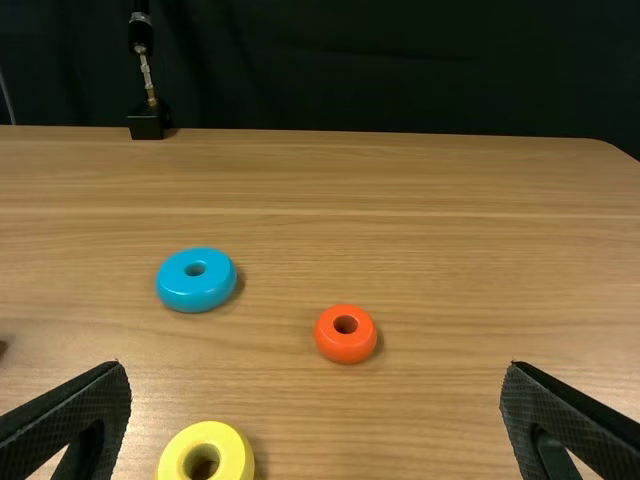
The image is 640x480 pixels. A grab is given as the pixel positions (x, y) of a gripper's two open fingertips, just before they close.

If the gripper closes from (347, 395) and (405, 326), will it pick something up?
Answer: No

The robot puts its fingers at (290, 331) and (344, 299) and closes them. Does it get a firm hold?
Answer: No

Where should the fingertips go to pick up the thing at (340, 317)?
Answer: [[300, 335], [389, 347]]

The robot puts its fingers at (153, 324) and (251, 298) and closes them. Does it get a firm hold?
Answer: No

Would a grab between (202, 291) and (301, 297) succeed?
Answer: No

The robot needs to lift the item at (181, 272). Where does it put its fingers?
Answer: [[144, 297], [249, 274]]

